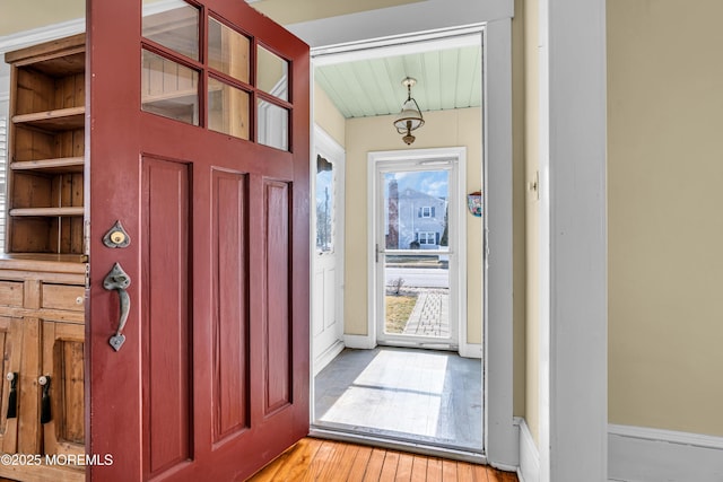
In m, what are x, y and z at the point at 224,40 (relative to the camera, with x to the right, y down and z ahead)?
(-0.56, -0.82, 1.51)

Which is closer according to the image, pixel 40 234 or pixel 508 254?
pixel 508 254

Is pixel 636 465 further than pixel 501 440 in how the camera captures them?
No

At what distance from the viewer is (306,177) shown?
6.21ft

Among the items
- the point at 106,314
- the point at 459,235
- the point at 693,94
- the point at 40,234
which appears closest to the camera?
the point at 106,314

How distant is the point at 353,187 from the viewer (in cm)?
389

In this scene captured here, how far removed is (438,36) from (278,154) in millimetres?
949

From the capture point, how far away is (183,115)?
1355mm

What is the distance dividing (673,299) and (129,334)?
73.3 inches

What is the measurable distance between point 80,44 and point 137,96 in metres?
1.12

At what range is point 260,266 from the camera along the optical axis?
160 centimetres

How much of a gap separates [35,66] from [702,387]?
11.3 ft

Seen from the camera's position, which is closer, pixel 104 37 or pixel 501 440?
pixel 104 37

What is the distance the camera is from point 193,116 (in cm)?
138

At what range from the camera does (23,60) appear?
1.98 meters

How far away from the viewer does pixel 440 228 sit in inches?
152

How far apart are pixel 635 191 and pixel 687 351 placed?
1.99 feet

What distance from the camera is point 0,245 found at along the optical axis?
2.29 meters

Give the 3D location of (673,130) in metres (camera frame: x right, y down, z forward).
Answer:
(1.13, -0.40, 1.34)

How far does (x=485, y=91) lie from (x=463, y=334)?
2474 millimetres

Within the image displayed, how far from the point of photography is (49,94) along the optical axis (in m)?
2.16

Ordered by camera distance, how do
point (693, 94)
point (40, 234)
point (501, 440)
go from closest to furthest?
1. point (693, 94)
2. point (501, 440)
3. point (40, 234)

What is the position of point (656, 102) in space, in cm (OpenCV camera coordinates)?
(108, -51, 136)
